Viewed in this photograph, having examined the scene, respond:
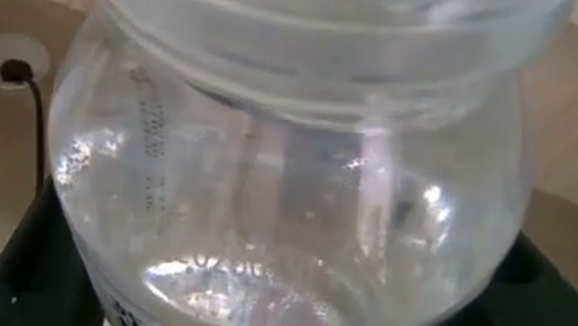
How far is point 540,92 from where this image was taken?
19.07 inches

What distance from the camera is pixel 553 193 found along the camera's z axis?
1.901 ft

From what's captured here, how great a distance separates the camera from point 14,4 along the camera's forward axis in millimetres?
435

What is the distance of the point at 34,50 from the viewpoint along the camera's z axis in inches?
16.46

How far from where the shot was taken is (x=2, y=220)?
13.07 inches
